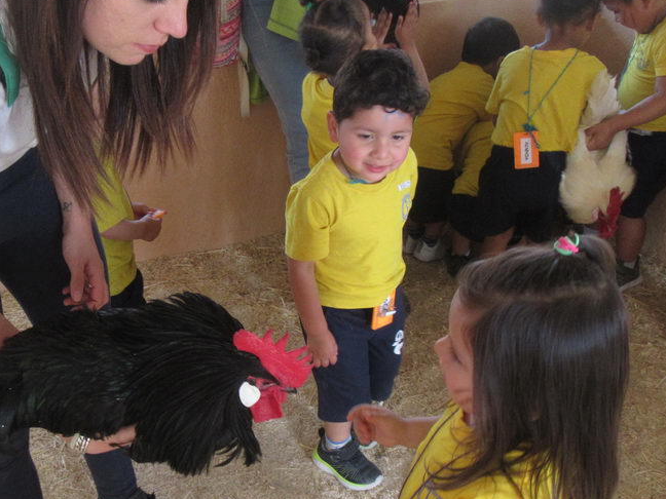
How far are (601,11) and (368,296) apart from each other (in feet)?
6.65

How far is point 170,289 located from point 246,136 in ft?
2.32

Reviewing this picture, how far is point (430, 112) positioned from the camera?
3.03 m

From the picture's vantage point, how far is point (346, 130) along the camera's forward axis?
1.73 meters

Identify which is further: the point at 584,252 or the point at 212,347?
the point at 212,347

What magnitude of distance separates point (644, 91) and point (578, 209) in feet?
1.56

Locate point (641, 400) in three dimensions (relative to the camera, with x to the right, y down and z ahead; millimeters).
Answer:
(977, 485, 2419)

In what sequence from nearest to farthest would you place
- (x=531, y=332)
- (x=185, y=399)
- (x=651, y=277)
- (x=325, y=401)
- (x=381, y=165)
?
1. (x=531, y=332)
2. (x=185, y=399)
3. (x=381, y=165)
4. (x=325, y=401)
5. (x=651, y=277)

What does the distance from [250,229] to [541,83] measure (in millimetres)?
1357

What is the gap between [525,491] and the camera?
3.23 feet

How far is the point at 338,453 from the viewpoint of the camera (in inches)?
81.9

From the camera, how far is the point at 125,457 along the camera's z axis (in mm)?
1736

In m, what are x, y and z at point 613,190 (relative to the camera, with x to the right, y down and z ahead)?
(1.02, -0.21, 2.81)

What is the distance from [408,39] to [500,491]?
6.07 ft

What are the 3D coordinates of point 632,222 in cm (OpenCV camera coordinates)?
(116, -10, 299)

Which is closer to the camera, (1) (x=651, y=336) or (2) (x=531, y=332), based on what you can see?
(2) (x=531, y=332)

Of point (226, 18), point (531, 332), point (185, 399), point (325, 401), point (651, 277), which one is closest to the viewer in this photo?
point (531, 332)

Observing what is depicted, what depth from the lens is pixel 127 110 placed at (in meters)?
1.27

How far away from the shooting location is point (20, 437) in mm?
1240

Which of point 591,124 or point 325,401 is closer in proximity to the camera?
point 325,401

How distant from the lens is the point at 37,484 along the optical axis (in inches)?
56.6

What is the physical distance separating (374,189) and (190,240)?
163 centimetres

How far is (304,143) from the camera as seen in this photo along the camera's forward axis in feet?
8.49
